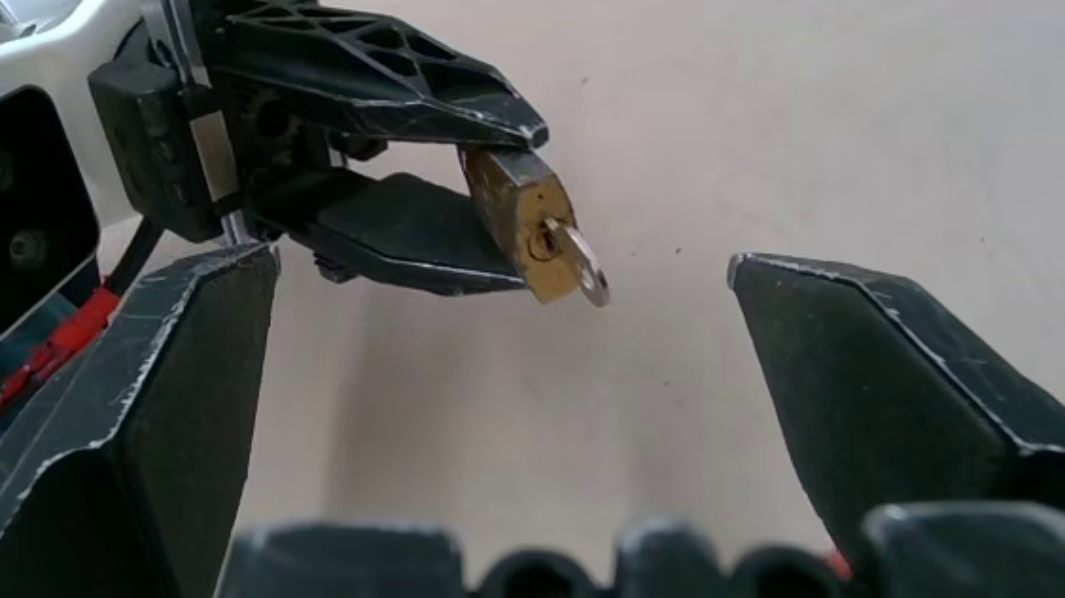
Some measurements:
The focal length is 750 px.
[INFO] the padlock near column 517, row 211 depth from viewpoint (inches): 5
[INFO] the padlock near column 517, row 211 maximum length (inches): 1
